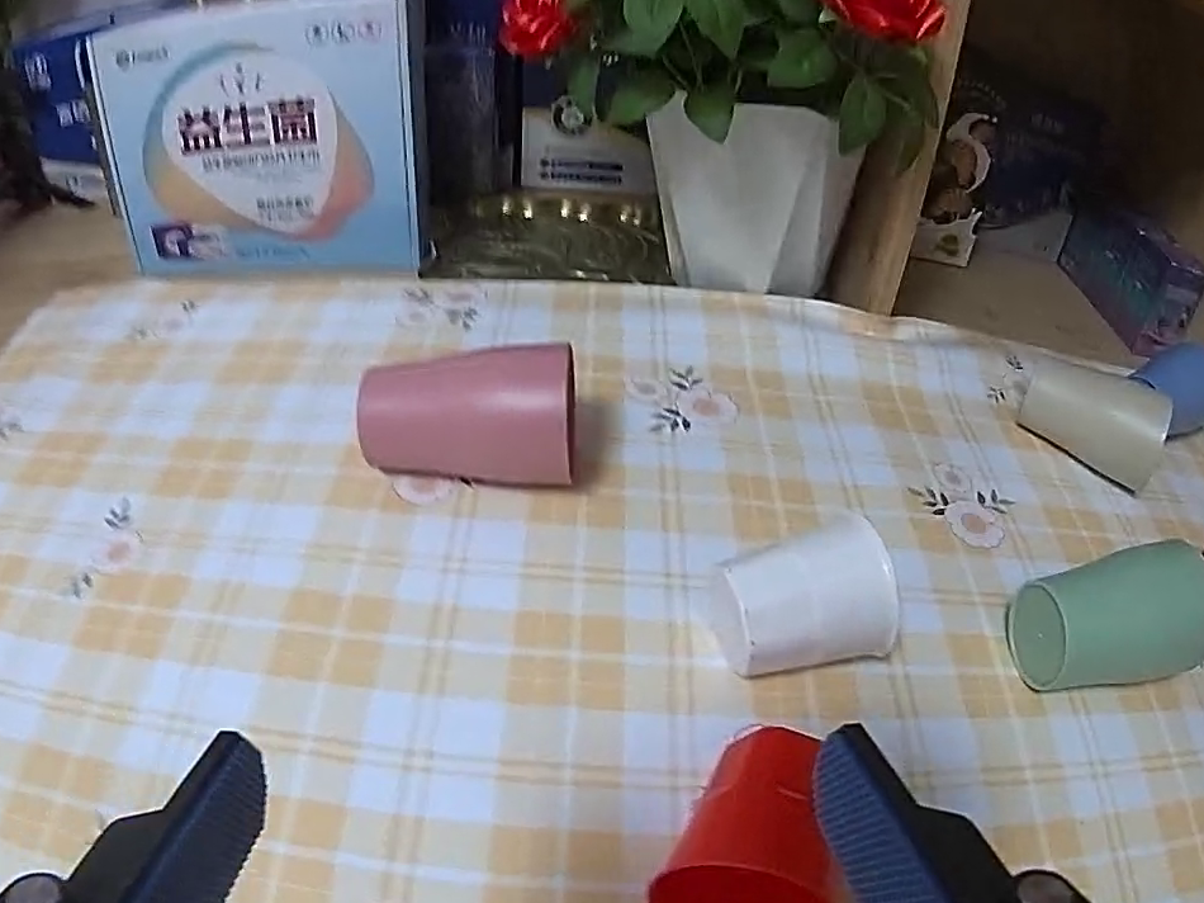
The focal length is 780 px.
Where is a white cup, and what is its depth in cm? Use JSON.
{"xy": [807, 597], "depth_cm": 29.8}
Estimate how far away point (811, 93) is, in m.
0.397
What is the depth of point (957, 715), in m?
0.312
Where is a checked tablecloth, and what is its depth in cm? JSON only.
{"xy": [415, 693], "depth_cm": 31.8}
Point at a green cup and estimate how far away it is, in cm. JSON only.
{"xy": [1112, 617], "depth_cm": 28.6}
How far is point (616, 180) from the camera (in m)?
0.737
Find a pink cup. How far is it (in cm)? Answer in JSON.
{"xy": [472, 414], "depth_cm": 36.8}
